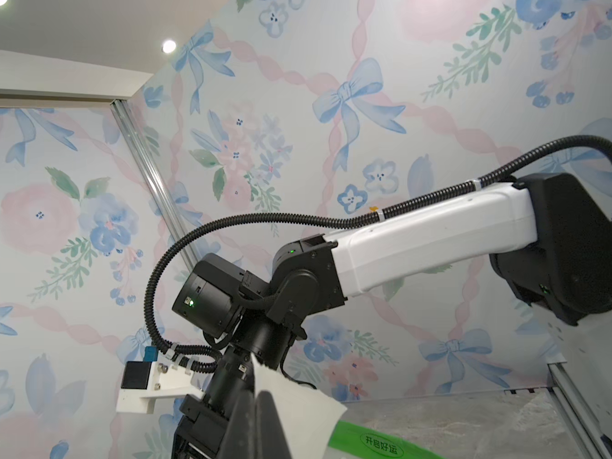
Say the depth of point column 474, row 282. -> 70.0 centimeters
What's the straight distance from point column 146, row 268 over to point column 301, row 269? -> 59.4 centimeters
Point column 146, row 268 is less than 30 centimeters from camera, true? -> No
